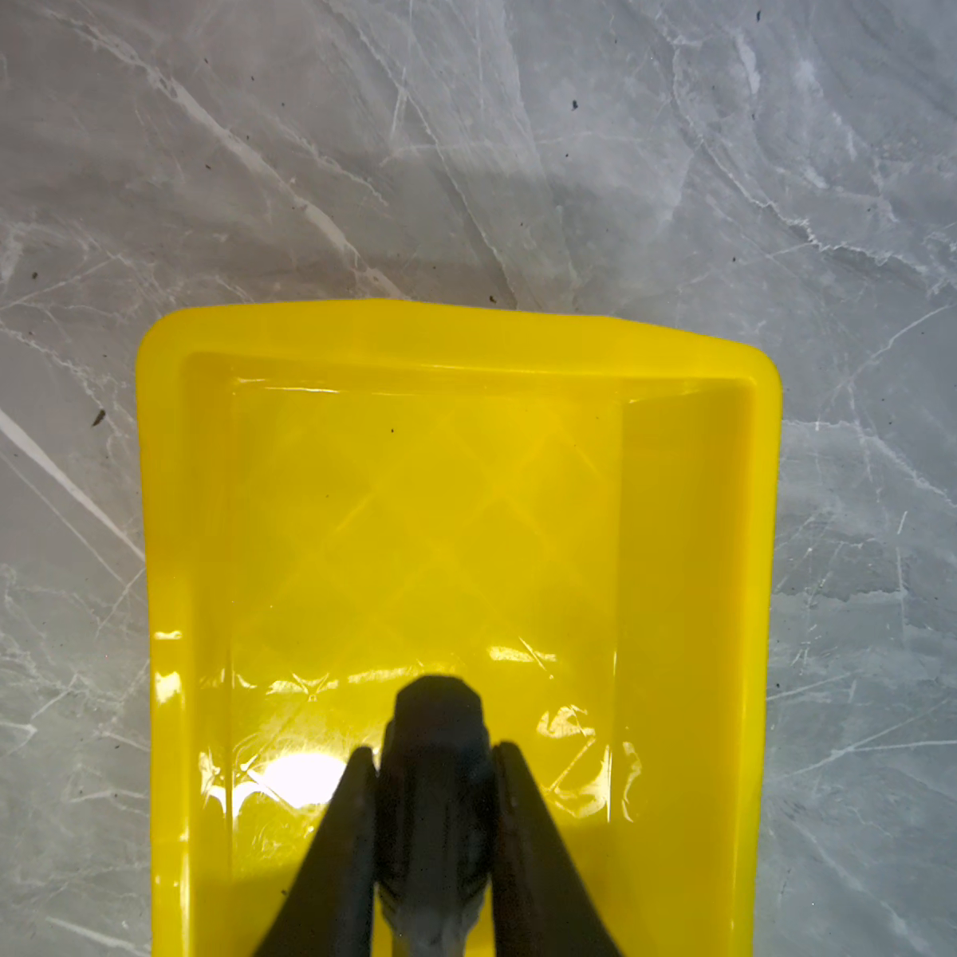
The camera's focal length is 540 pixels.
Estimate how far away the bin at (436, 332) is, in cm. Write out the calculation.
True size: about 17.6 cm
Edge pixels: (150, 628), (767, 628)
Apparent size = 767 - 150 = 617 px
Distance from the camera = focal length * true size / apparent size = 540 * 17.6 / 617 = 15.4 cm
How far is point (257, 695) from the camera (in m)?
0.203
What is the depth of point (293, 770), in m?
0.208
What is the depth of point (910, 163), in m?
0.266
